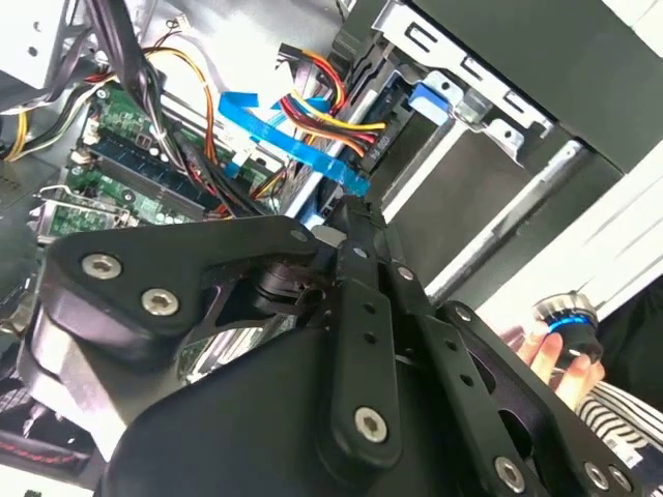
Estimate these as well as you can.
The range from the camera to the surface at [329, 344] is 7.9 centimetres.
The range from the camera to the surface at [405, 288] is 11.8 centimetres.
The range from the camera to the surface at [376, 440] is 6.1 centimetres.
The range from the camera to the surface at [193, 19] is 28.9 centimetres.
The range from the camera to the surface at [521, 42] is 14.2 centimetres.
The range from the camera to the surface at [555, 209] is 17.7 centimetres.
